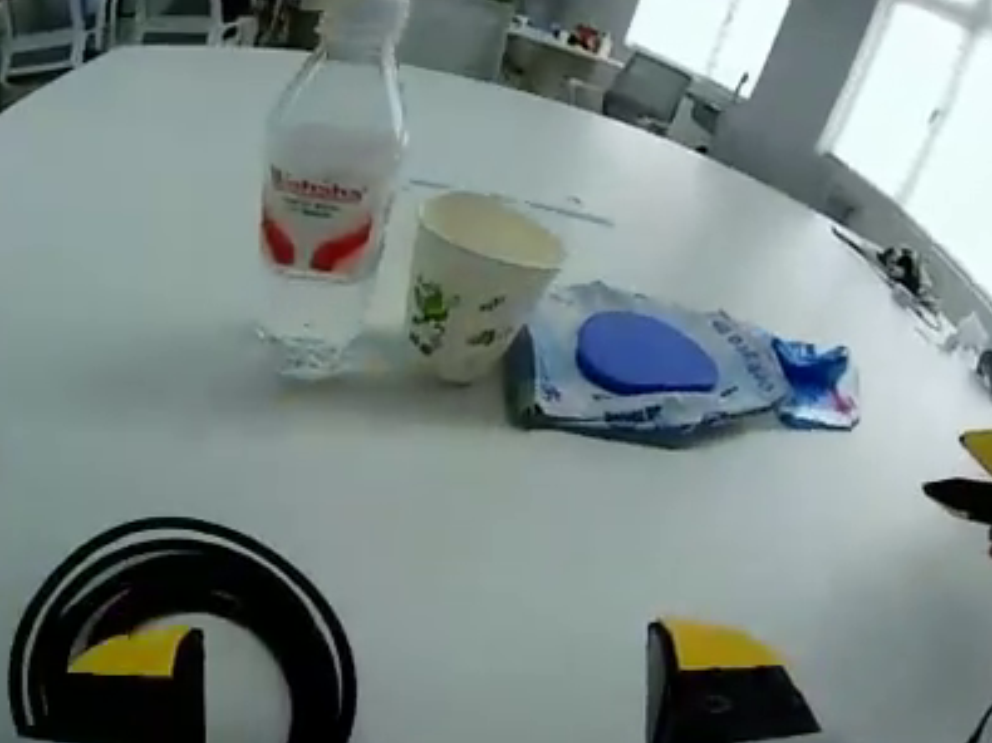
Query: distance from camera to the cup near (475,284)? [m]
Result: 0.225 metres
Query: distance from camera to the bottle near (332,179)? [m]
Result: 0.178 metres
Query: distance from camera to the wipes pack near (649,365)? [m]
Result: 0.306 metres
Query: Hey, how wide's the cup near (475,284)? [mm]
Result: 61 millimetres
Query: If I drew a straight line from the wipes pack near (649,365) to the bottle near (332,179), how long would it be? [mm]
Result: 222 millimetres
